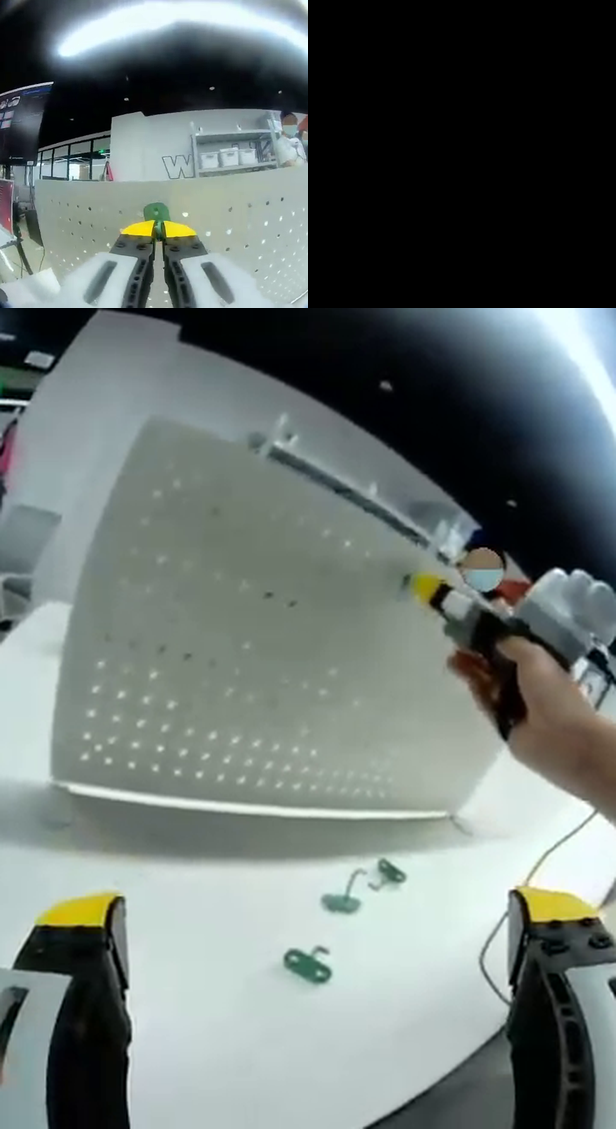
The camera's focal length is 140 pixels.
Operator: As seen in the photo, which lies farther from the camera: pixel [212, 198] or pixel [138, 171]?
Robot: pixel [138, 171]
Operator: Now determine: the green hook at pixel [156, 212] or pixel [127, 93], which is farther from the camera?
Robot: pixel [127, 93]
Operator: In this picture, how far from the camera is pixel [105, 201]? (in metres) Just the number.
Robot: 0.16
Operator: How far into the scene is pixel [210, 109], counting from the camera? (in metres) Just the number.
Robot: 2.72
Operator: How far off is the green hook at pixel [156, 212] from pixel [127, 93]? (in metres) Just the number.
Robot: 2.56
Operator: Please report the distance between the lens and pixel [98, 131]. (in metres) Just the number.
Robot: 3.63
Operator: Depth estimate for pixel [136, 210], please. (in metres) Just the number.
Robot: 0.15
